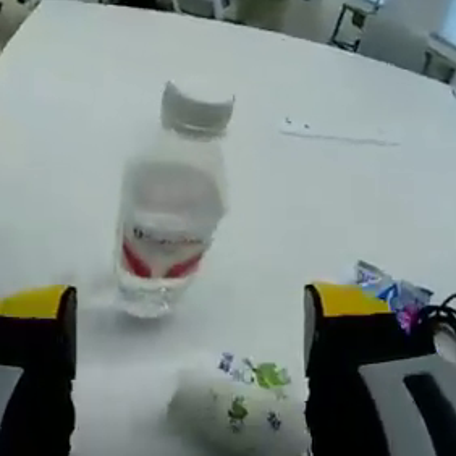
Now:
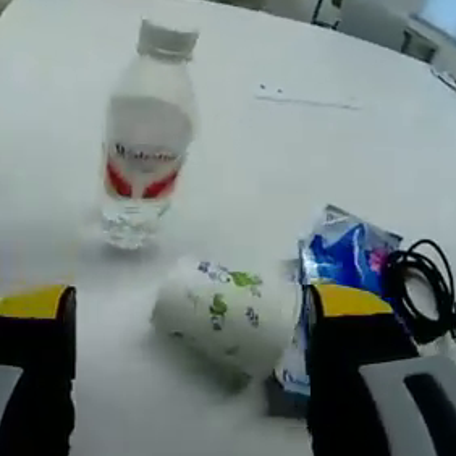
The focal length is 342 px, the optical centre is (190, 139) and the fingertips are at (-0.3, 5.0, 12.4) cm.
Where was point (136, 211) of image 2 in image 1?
[156, 288]
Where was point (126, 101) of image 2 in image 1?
[147, 171]
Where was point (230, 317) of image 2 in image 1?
[250, 422]
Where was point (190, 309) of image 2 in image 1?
[208, 407]
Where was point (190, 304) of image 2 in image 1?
[208, 401]
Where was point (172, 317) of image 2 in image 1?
[189, 413]
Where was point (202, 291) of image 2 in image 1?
[223, 390]
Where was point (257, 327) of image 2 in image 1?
[279, 431]
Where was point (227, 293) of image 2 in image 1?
[249, 396]
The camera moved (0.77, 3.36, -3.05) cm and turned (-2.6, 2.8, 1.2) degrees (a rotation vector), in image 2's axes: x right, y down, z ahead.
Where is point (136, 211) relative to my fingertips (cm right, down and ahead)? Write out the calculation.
In image 1: (156, 288)
Lens distortion: too large to triangulate
Estimated depth ≈ 22.8 cm
Right of the camera = (x - centre x) × depth / focal length = (136 - 190) × 22.8 / 342 = -3.6 cm
Down from the camera = (y - centre y) × depth / focal length = (211 - 139) × 22.8 / 342 = 4.8 cm
From the fingertips = (right, down, depth) - fingertips = (-3.6, 4.8, 22.8) - (-0.3, 5.0, 12.4) = (-3.3, -0.2, 10.4) cm
If I closed now, would that point be between the fingertips? no
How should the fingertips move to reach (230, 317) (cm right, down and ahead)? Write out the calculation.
In image 1: (250, 422)
Lens distortion: too large to triangulate
Estimated depth ≈ 17.2 cm
Right of the camera ≈ 2.2 cm
Down from the camera ≈ 10.0 cm
From the fingertips = (right, down, depth) - fingertips = (2.2, 10.0, 17.2) - (-0.3, 5.0, 12.4) = (2.5, 5.0, 4.8) cm
If I closed now, would that point be between the fingertips? no
